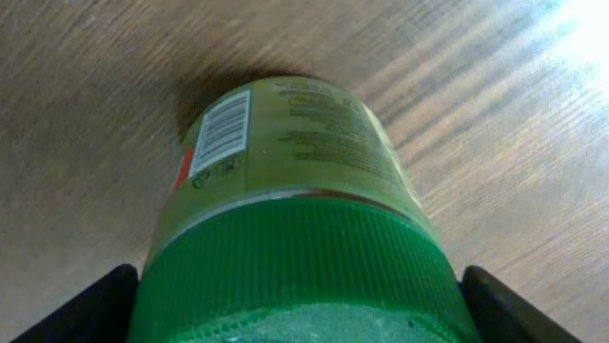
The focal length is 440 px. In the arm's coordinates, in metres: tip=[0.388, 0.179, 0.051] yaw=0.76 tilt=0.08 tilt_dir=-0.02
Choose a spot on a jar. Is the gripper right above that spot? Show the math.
Jar: at (287, 151)
Spot straight below the gripper: (285, 151)
Offset right in the image ≈ -0.001 m
Offset up in the image ≈ 0.028 m
Image right, in the arm's axes = (cos(yaw), sin(yaw)) = (cos(0.76), sin(0.76)) = (0.725, 0.689)
Image up, in the arm's axes = (-sin(yaw), cos(yaw)) = (-0.689, 0.725)
Move = offset right × image right + offset up × image up = -0.001 × (0.725, 0.689) + 0.028 × (-0.689, 0.725) = (-0.020, 0.020) m
Target = tip + move = (0.388, 0.179) + (-0.020, 0.020) = (0.368, 0.199) m
Distance to move = √((-0.020)² + 0.020²) = 0.028 m
Lined up (within 0.02 m)? 0.028 ≥ 0.02, so no
